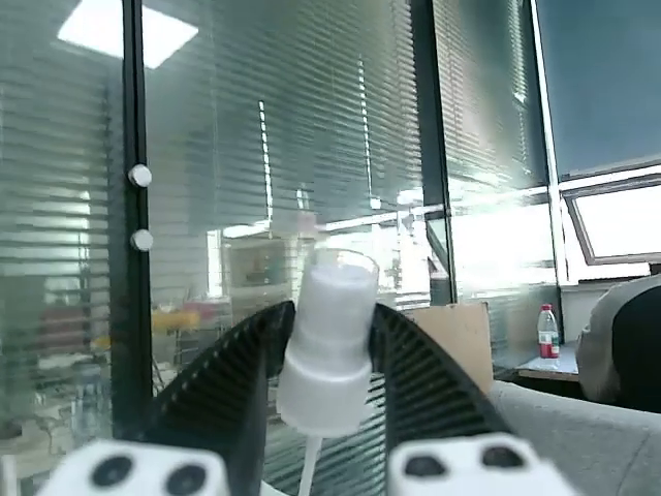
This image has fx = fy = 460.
How much more distant than the point at 441,244 is the point at 639,162? Use cm.
Answer:
57cm
How far away from the viewer does the point at 466,16 sit? Use cm.
Answer:
159cm
The point at 81,78 or the point at 551,140, farther from camera?
Answer:
the point at 551,140
Say the depth of the point at 411,254. Use cm.
Answer:
122cm
Between the point at 441,244 and the point at 81,78, what's the distance? Use cm.
Answer:
97cm
How far is the point at 639,162 to the point at 289,112? Use cm.
Answer:
163cm
Work out how far the point at 411,254 is from the point at 551,140. Use cm.
Answer:
128cm
